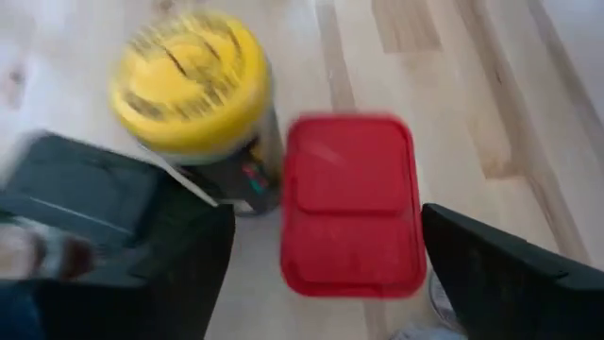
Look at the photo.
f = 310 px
If we want the red-lidded rectangular jar near [351, 204] and the yellow-lidded jar near [189, 80] less likely to touch, which way should the red-lidded rectangular jar near [351, 204] be nudged sideways in the picture, left or right?
Right.

If a robot asked for the item further right, in the camera's view, chose wrongly, which did it take, the yellow-lidded jar near [189, 80] or the red-lidded rectangular jar near [351, 204]?
The yellow-lidded jar.

